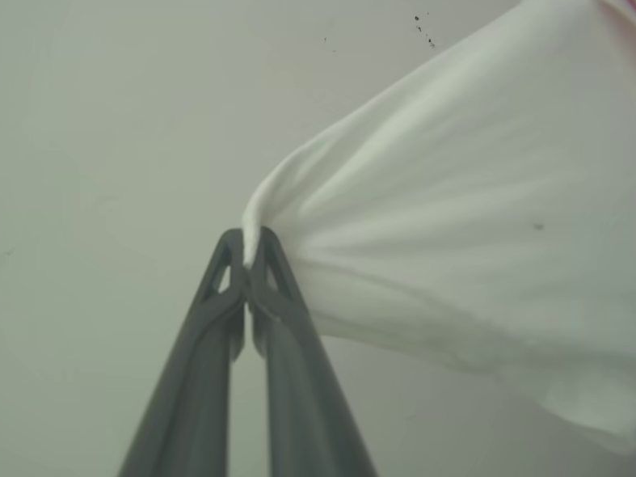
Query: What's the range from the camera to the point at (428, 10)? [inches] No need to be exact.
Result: 16in
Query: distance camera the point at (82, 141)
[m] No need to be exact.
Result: 0.39m
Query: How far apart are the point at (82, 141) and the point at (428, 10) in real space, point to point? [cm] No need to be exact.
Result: 39cm
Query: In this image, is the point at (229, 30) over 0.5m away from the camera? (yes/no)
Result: no
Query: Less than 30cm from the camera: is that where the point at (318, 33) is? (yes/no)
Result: no
